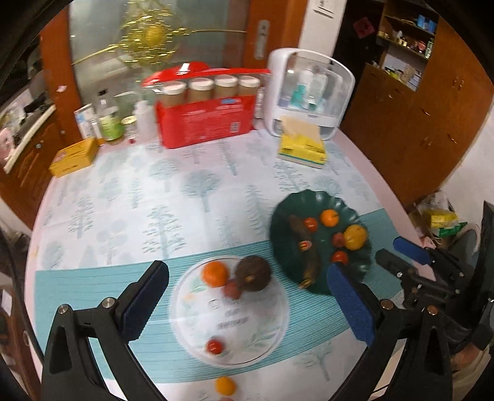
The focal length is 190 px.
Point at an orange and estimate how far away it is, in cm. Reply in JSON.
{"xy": [215, 273], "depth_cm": 28.3}
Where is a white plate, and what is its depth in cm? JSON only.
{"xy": [251, 324], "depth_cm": 27.0}
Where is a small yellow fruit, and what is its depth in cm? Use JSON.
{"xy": [355, 234], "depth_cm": 33.4}
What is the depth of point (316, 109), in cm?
49.5
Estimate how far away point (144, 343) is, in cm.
22.2
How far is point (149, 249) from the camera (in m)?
0.323
